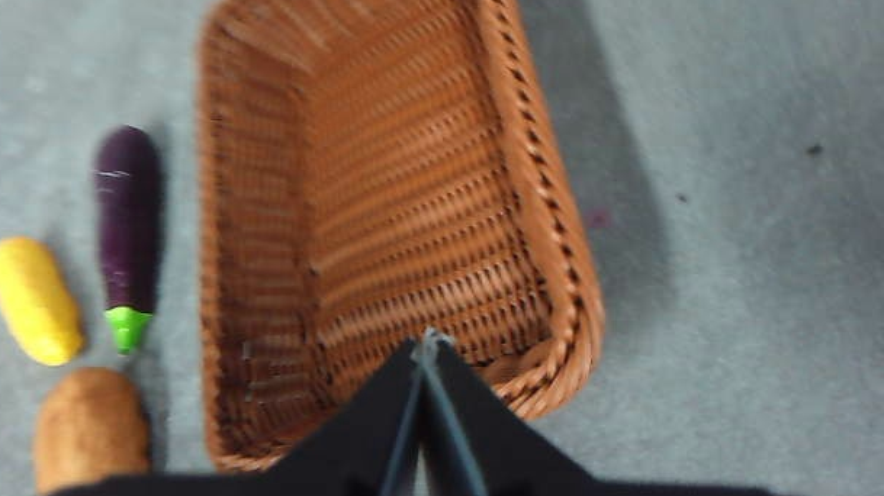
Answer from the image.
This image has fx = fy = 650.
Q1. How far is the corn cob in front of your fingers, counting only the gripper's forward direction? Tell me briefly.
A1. Approx. 30.8 centimeters.

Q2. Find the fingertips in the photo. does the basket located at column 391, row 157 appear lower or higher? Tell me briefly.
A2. The basket located at column 391, row 157 is higher in the photo.

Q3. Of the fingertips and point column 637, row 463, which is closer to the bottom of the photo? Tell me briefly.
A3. Point column 637, row 463 is closer to the bottom edge than the fingertips.

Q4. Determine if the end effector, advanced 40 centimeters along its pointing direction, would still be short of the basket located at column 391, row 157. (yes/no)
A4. no

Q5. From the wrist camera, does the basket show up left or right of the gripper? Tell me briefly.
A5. My answer: left.

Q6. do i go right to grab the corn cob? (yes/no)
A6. no

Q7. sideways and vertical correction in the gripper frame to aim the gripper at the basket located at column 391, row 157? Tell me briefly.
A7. The gripper should go 2.2 centimeters left and 2.1 centimeters down.

